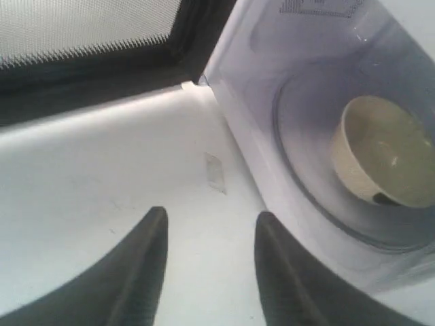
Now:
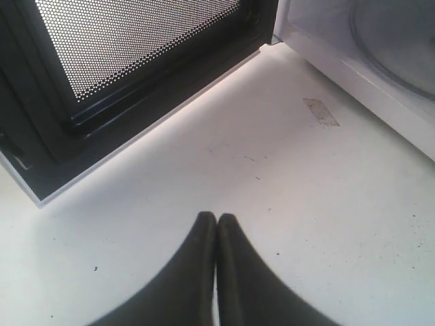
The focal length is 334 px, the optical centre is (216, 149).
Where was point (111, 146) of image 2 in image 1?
out of view
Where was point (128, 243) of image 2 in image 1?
out of view
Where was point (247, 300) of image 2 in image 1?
on the gripper
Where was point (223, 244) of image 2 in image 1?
on the gripper
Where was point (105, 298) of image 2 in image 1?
out of view
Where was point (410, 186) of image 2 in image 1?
hidden
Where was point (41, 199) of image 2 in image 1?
out of view
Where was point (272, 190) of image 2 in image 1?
hidden
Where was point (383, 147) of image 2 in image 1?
hidden
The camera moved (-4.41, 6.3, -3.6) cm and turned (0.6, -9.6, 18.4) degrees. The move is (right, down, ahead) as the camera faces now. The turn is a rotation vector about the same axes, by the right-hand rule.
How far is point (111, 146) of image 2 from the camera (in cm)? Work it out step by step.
In image 1: out of view, so can't triangulate
Depth ≈ 34.5 cm
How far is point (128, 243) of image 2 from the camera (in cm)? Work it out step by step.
In image 1: out of view, so can't triangulate
Depth ≈ 30.4 cm
